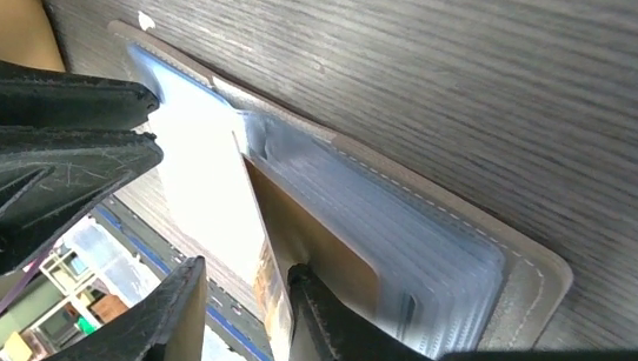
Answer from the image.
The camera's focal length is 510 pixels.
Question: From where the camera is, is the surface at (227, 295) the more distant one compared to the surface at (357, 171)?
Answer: Yep.

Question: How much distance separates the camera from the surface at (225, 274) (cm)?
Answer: 28.2

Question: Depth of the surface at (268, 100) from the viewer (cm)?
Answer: 13.5

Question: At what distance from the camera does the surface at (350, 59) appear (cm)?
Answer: 10.6

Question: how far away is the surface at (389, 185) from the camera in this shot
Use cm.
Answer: 11.8

